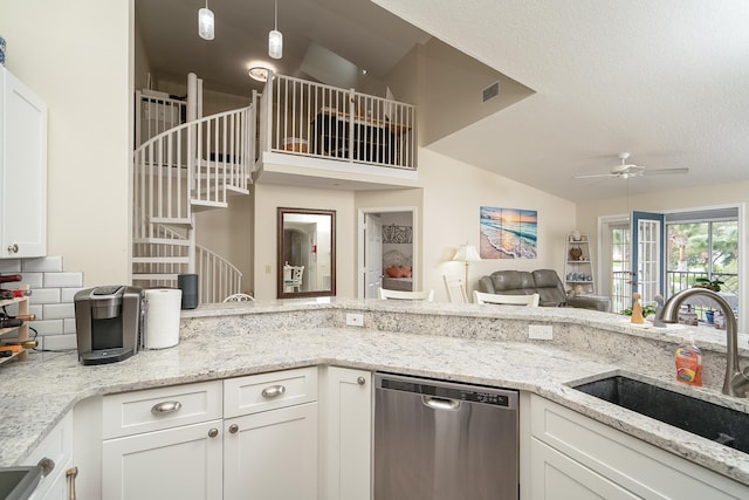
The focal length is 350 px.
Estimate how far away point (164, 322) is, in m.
1.751
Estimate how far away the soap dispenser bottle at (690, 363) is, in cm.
127.6
